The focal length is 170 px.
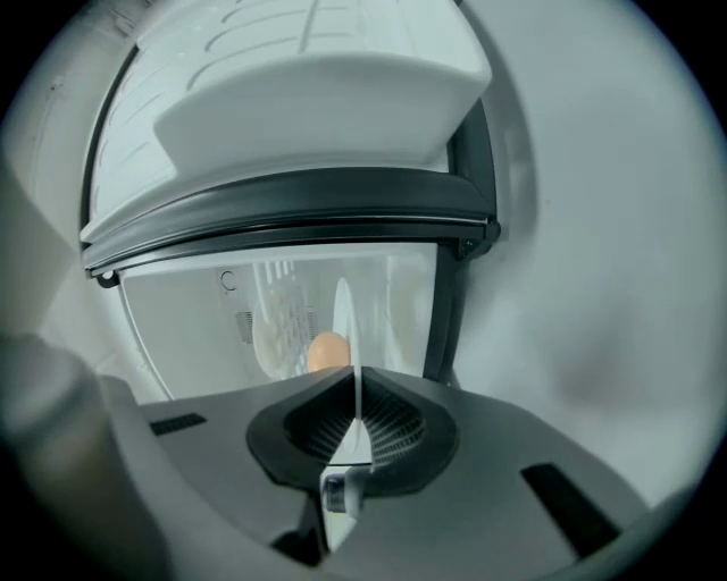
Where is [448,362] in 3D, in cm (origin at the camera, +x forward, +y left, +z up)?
(19.6, -11.0, -9.8)

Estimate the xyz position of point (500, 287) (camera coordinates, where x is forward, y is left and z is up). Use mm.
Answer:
(123, -117, -1)

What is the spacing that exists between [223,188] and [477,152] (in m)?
0.144

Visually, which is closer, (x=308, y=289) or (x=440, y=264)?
(x=440, y=264)

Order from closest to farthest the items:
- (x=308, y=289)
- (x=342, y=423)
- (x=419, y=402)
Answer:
(x=419, y=402) → (x=342, y=423) → (x=308, y=289)

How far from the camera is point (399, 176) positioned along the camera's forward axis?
76 mm

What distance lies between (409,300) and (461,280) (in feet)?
0.202

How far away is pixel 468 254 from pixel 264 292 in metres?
0.215

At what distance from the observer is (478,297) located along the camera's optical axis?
0.496ft

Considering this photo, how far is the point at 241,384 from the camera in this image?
1.232 feet

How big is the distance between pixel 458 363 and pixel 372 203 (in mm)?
207

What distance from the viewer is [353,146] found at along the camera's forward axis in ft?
0.226

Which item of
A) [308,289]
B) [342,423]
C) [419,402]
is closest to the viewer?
[419,402]

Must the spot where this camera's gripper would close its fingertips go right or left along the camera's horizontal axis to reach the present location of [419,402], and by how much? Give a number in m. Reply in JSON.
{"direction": "right", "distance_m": 0.032}

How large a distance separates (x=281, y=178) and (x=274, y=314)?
0.177 m

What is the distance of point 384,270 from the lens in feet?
1.009

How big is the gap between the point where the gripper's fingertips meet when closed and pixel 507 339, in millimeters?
130

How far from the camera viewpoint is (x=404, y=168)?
7.6 centimetres

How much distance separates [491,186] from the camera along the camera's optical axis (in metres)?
0.080

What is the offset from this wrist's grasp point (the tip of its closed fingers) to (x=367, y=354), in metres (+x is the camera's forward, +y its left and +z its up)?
(0.301, -0.020, -0.117)

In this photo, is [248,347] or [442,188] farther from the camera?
[248,347]

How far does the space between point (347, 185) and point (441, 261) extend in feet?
0.351

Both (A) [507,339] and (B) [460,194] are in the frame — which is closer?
(B) [460,194]

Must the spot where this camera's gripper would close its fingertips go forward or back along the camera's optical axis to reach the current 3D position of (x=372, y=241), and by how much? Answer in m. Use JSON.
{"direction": "forward", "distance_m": 0.025}

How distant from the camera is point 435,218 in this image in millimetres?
92

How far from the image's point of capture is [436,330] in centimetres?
16.3

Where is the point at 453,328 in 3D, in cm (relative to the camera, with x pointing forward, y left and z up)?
(18.8, -11.0, -5.1)
